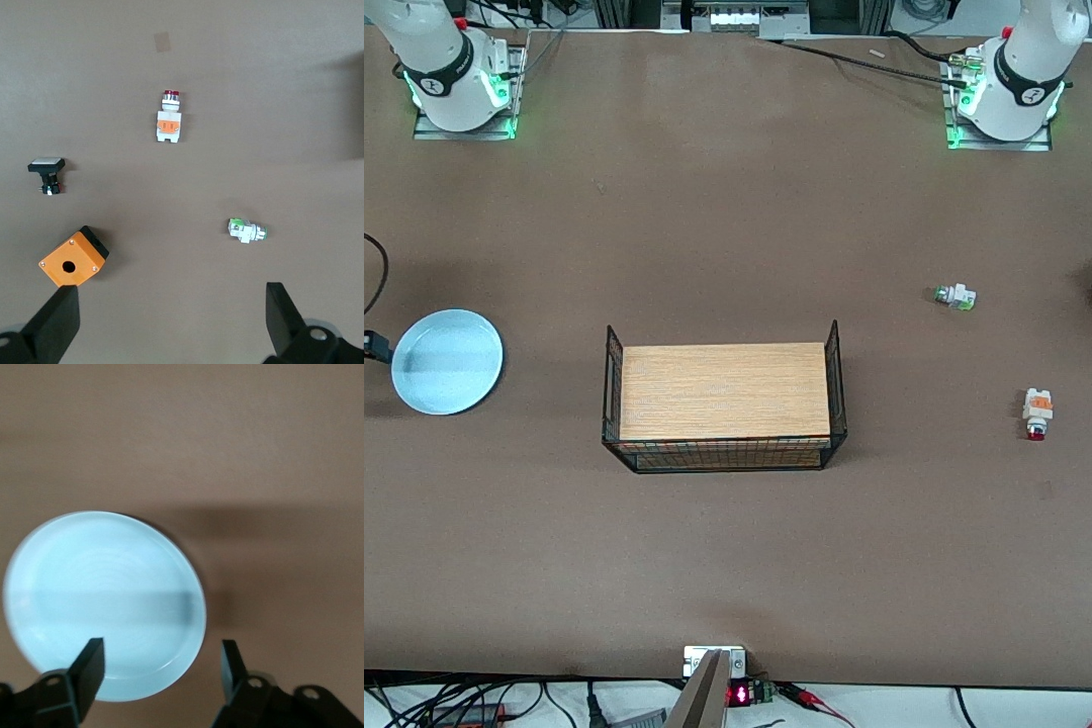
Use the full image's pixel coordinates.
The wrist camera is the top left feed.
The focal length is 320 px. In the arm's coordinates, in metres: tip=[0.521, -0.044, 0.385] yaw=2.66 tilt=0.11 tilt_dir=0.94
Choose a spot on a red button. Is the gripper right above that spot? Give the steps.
Red button: pixel (169, 121)
Spot straight below the gripper: (191, 160)
Offset right in the picture ≈ -0.035 m
Offset up in the picture ≈ 0.071 m
Picture right, in the arm's axes = (cos(yaw), sin(yaw)) = (cos(2.66), sin(2.66)) = (-0.886, 0.463)
Picture up, in the arm's axes = (-sin(yaw), cos(yaw)) = (-0.463, -0.886)
Move = offset right × picture right + offset up × picture up = -0.035 × (-0.886, 0.463) + 0.071 × (-0.463, -0.886) = (-0.002, -0.079) m
New position = tip + move = (0.521, -0.044) + (-0.002, -0.079) = (0.519, -0.123) m
Distance to move = √((-0.002)² + (-0.079)²) = 0.079 m
Lined up (within 0.02 m)? 0.079 ≥ 0.02, so no
